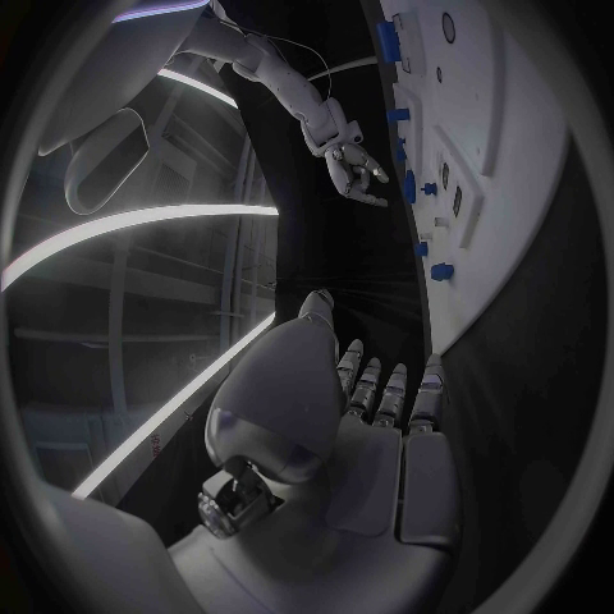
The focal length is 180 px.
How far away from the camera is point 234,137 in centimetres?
228.6

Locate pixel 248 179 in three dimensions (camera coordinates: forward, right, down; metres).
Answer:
(2.598, -1.048, -1.754)

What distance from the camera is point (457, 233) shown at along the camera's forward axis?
10.5 centimetres

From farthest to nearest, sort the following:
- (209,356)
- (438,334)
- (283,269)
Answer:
(209,356)
(283,269)
(438,334)

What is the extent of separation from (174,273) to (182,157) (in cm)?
121.9

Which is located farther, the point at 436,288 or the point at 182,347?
the point at 182,347

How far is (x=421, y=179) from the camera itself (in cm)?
19.4

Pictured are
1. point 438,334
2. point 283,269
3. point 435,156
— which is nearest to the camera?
point 435,156

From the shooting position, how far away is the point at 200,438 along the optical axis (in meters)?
0.583

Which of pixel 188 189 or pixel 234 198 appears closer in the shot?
pixel 188 189

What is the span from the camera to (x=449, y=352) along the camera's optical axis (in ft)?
0.488

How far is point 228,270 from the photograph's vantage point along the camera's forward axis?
86.68 inches

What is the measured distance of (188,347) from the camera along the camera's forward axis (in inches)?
72.41

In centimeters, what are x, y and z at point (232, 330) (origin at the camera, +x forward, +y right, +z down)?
(220.5, -104.0, 24.2)

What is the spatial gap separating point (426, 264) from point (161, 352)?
7.578ft

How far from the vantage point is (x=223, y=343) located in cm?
207.6

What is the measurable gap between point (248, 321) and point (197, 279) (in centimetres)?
87.9

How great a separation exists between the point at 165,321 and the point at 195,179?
1.530m

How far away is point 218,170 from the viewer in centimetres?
213.9

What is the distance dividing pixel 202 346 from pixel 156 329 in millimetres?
635

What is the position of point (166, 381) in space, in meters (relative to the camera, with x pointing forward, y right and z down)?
(1.576, -1.670, 0.690)

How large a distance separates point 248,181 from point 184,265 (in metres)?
1.596

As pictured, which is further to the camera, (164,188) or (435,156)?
(164,188)
